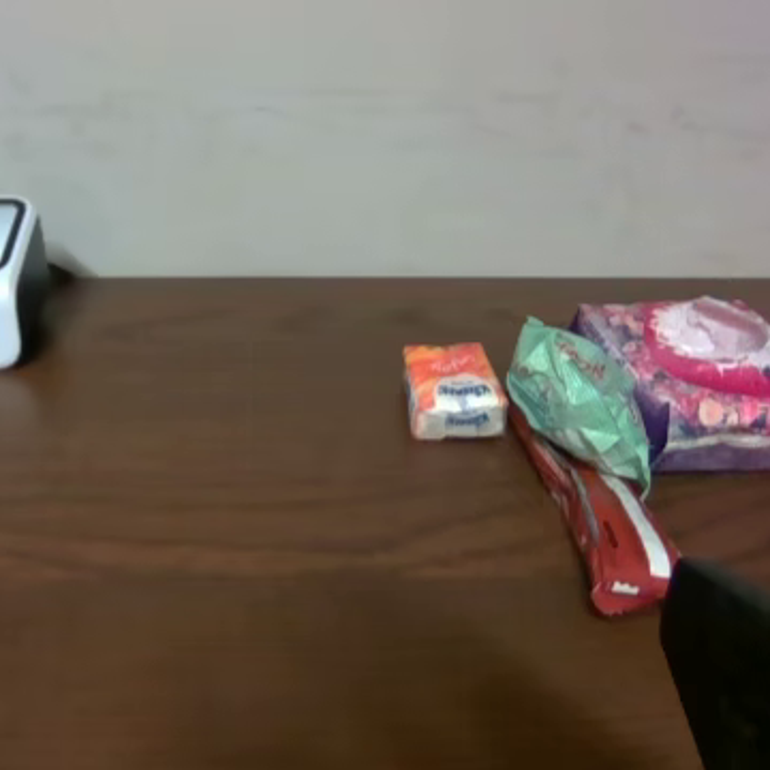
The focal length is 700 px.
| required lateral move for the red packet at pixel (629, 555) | Right |
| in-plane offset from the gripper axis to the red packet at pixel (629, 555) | 143 mm right; 122 mm down |
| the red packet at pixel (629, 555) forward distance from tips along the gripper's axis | 171 mm |
